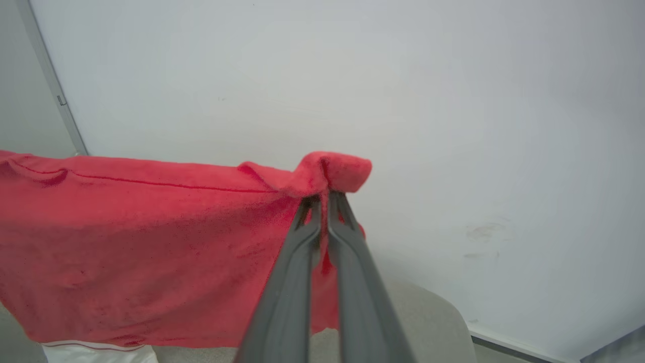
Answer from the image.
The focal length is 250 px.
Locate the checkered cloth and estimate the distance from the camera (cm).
not in frame

For this image, determine the depth of the pale wall near 453,101. Roughly is fine.
49 cm

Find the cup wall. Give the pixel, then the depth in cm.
no cup wall in this image

